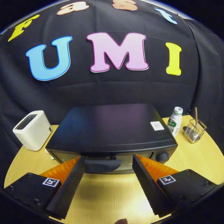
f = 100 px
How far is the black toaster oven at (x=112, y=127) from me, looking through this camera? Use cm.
25.5
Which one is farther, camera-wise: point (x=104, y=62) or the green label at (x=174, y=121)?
point (x=104, y=62)
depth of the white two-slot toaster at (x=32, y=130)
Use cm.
36.5
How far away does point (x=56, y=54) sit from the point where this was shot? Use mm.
475
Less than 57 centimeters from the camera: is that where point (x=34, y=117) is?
Yes
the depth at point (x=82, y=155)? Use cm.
19.3
